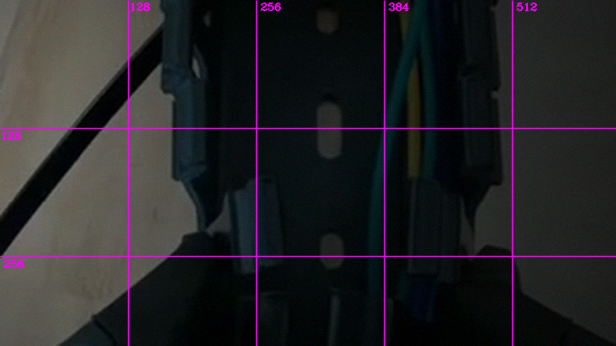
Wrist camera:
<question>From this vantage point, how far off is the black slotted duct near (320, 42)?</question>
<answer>10.6 cm.</answer>
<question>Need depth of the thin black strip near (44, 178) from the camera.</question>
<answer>12.9 cm.</answer>
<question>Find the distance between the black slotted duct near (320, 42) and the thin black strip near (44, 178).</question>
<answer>6.3 cm.</answer>
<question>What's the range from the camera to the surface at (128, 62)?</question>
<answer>13.2 cm.</answer>
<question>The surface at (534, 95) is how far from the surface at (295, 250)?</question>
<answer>6.3 cm.</answer>
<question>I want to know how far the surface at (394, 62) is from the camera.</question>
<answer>10.5 cm.</answer>
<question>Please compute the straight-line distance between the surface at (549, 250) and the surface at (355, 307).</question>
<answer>5.2 cm.</answer>
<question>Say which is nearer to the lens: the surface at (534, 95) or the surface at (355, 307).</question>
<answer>The surface at (355, 307).</answer>
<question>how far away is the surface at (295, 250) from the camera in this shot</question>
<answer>10.1 cm.</answer>
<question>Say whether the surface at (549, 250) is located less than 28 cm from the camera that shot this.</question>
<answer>Yep.</answer>
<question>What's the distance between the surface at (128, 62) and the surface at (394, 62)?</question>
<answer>5.6 cm.</answer>
